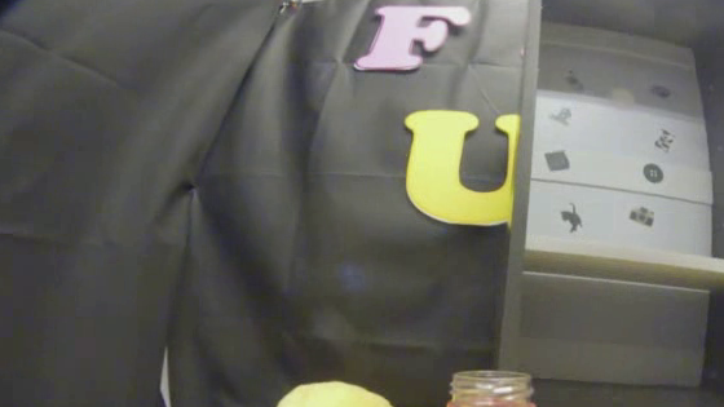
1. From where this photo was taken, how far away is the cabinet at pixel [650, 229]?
Its depth is about 567 mm.
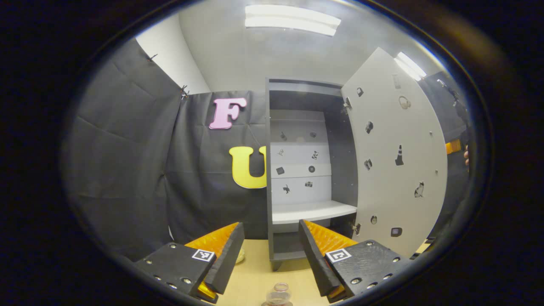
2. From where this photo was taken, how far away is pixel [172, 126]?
Its depth is about 884 mm.
